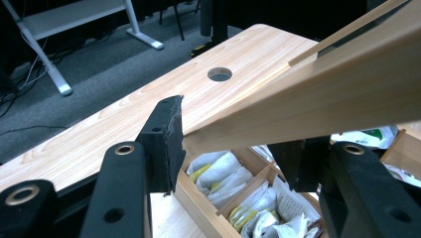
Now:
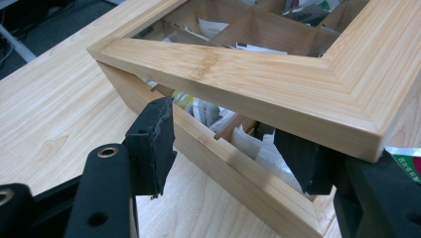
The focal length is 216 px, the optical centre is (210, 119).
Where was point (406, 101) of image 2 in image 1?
out of view
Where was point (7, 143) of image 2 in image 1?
hidden
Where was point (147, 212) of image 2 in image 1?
out of view
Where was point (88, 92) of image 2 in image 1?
hidden
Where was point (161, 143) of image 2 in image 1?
on the gripper
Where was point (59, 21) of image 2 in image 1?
[92, 51]
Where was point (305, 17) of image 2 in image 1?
hidden
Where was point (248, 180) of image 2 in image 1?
out of view
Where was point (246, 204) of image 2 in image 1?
out of view
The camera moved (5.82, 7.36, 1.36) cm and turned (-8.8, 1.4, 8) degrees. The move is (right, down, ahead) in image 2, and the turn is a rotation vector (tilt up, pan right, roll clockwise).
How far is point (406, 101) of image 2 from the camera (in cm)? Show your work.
Same point in image 1: out of view, so can't triangulate
Depth by eye ≈ 6.4 cm
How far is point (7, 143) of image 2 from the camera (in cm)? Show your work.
Same point in image 1: hidden, so can't triangulate
Depth by eye ≈ 25.6 cm
